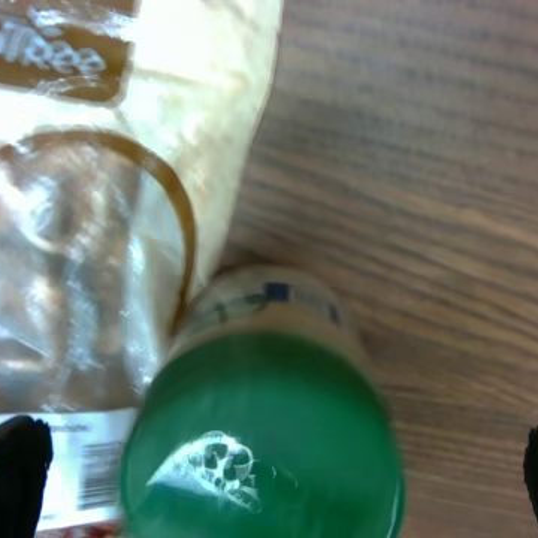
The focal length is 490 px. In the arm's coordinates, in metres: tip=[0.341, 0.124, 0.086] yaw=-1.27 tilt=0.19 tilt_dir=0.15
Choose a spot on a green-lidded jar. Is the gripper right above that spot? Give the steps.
Green-lidded jar: at (262, 458)
Going straight down, the gripper lands at: (295, 445)
Offset right in the picture ≈ -0.005 m
Offset up in the picture ≈ 0.000 m
Picture right, in the arm's axes = (cos(yaw), sin(yaw)) = (cos(-1.27), sin(-1.27)) = (0.296, -0.955)
Picture up, in the arm's axes = (-sin(yaw), cos(yaw)) = (0.955, 0.296)
Move = offset right × picture right + offset up × picture up = -0.005 × (0.296, -0.955) + 0.000 × (0.955, 0.296) = (-0.001, 0.005) m
Target = tip + move = (0.341, 0.124) + (-0.001, 0.005) = (0.340, 0.129) m
Distance to move = √((-0.001)² + 0.005²) = 0.005 m
Lined up (within 0.02 m)? 0.005 < 0.02, so yes
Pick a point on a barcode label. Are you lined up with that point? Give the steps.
Barcode label: at (99, 455)
Going straight down, the gripper lands at: (295, 445)
Offset right in the picture ≈ -0.066 m
Offset up in the picture ≈ -0.048 m
Picture right, in the arm's axes = (cos(yaw), sin(yaw)) = (cos(-1.27), sin(-1.27)) = (0.296, -0.955)
Picture up, in the arm's axes = (-sin(yaw), cos(yaw)) = (0.955, 0.296)
Move = offset right × picture right + offset up × picture up = -0.066 × (0.296, -0.955) + (-0.048) × (0.955, 0.296) = (-0.065, 0.049) m
Target = tip + move = (0.341, 0.124) + (-0.065, 0.049) = (0.276, 0.173) m
Distance to move = √((-0.065)² + 0.049²) = 0.081 m
Lined up (within 0.02 m)? 0.081 ≥ 0.02, so no
